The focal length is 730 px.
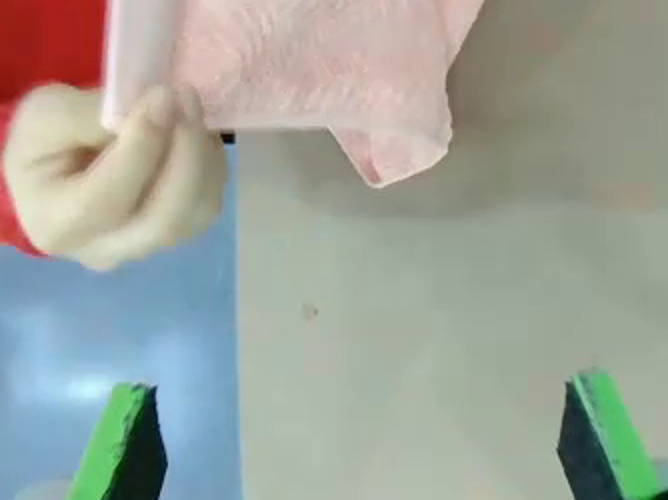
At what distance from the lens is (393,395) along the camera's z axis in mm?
673

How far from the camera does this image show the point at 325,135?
697 mm

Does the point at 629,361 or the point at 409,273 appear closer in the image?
the point at 629,361

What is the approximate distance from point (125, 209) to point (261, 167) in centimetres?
45.4

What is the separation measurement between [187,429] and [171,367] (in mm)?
202

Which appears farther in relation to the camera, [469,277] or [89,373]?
[89,373]

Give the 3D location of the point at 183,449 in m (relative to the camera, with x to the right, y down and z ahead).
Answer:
(-0.484, 0.640, 2.238)

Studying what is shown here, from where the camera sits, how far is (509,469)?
1.986 feet

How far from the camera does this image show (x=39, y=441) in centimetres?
284.3

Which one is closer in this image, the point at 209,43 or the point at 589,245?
the point at 209,43

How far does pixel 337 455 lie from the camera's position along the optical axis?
2.365ft

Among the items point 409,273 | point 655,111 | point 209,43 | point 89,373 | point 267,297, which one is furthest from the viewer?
point 89,373

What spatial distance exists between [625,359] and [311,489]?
1.210 ft

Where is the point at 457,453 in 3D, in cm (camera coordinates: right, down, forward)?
(11.0, 18.6, 63.7)

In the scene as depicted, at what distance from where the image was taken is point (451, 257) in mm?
623

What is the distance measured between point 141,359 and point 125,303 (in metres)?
0.19

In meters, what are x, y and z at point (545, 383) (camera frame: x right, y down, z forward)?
(0.174, 0.112, 0.580)

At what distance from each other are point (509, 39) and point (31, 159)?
41.0 centimetres

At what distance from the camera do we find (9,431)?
3.01 metres

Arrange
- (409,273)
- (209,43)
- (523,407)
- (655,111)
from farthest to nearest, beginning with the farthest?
(409,273)
(523,407)
(655,111)
(209,43)

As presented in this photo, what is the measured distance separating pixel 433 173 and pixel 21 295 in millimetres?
2594

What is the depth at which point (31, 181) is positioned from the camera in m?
0.30

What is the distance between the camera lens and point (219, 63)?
328 mm
